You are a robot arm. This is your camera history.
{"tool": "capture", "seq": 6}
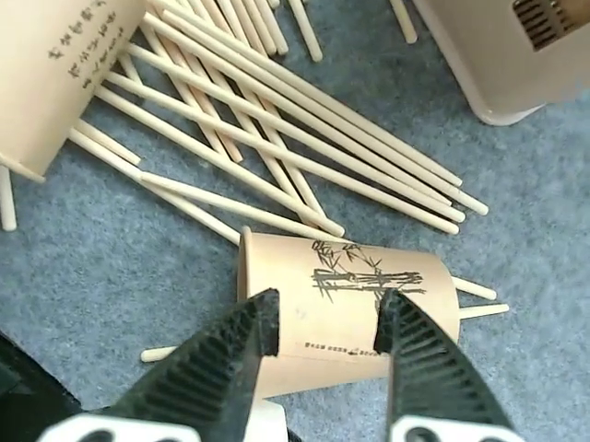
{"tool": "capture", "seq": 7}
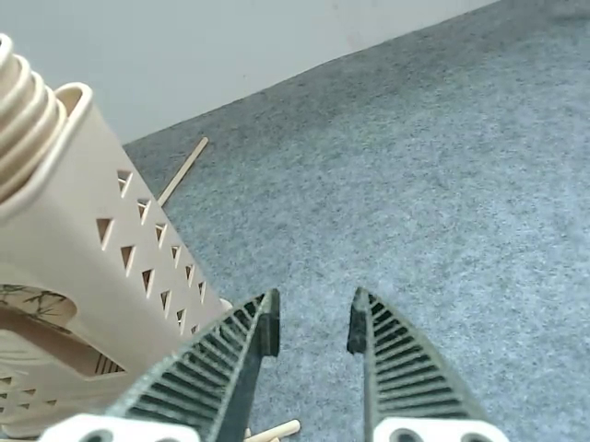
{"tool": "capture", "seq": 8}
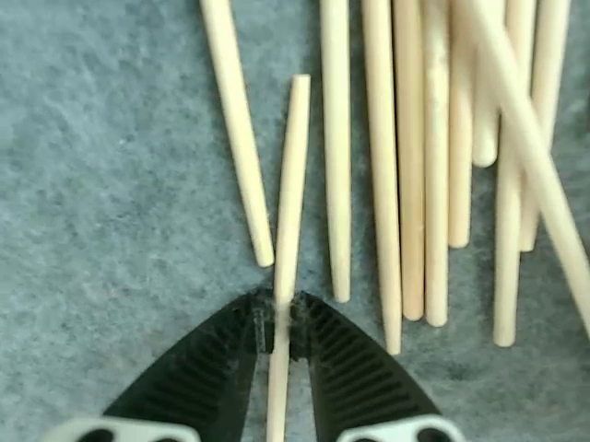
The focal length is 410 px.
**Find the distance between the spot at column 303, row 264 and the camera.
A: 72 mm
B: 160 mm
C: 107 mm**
C

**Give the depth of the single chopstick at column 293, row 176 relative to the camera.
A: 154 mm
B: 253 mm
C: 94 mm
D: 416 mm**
C

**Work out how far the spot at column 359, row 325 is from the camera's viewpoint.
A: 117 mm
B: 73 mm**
A

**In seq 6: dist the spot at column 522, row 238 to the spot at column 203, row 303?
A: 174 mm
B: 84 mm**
A

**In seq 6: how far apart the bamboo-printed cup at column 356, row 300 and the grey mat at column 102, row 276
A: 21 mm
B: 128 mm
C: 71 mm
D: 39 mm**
B

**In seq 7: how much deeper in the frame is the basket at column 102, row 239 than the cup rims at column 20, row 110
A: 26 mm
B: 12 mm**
A

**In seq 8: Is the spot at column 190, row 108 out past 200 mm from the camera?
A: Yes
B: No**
B

